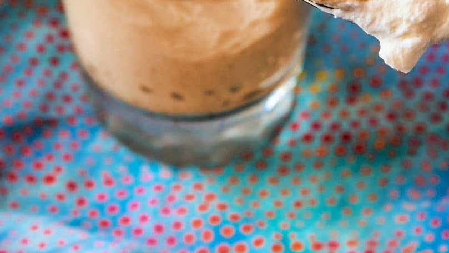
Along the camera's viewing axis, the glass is 38 cm out.
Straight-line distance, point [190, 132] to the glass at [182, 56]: 5 cm.
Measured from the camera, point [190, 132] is 42 cm away.
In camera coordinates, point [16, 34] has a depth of 45 cm.
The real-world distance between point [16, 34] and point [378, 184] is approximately 12 cm.
